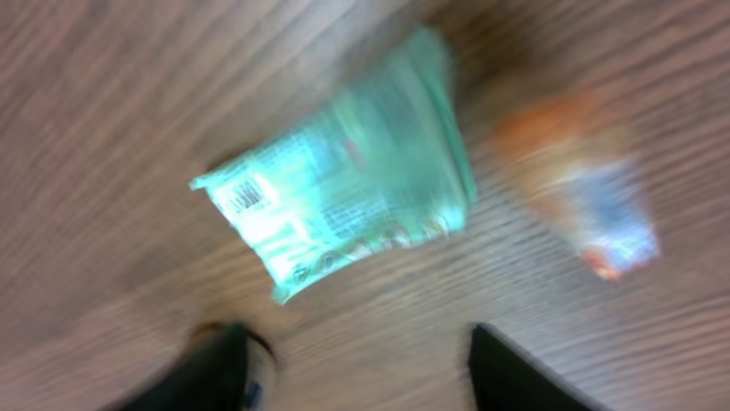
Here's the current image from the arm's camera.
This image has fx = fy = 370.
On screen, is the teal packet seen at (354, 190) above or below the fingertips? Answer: above
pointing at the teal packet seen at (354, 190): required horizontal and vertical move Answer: 0.00 m left, 0.01 m up
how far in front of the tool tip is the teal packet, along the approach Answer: 0.08 m
